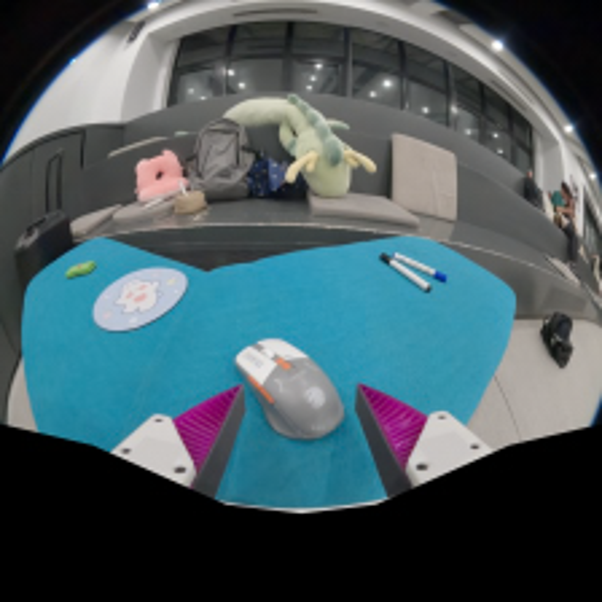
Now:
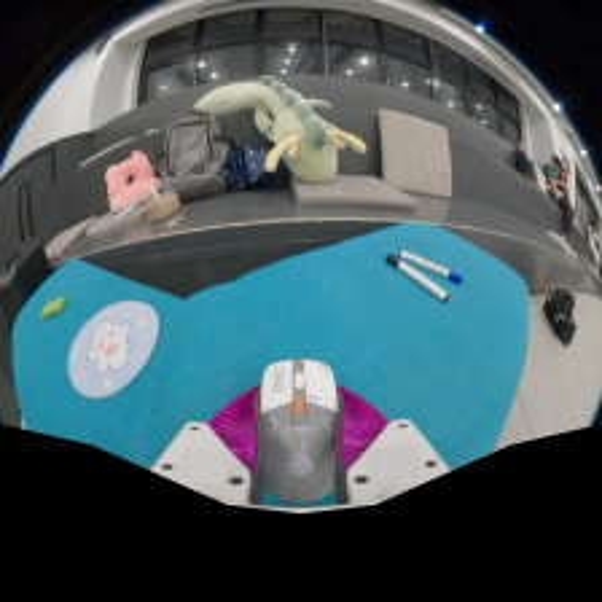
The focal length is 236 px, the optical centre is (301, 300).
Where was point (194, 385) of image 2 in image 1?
[213, 322]
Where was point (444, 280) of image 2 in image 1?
[429, 277]
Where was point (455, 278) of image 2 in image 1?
[440, 276]
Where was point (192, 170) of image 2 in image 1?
[219, 174]
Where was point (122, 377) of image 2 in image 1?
[148, 316]
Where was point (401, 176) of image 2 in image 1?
[408, 197]
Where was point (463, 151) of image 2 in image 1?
[470, 177]
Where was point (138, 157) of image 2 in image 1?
[168, 155]
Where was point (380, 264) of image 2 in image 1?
[375, 260]
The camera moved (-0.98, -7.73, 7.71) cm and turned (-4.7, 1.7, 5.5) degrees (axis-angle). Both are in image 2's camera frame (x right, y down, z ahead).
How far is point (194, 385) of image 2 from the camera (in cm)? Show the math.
Same point in image 1: (213, 322)
Lens distortion: too large to triangulate
Depth: about 23.1 cm
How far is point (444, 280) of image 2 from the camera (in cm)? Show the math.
Same point in image 1: (429, 277)
Lens distortion: too large to triangulate
Depth: about 39.8 cm
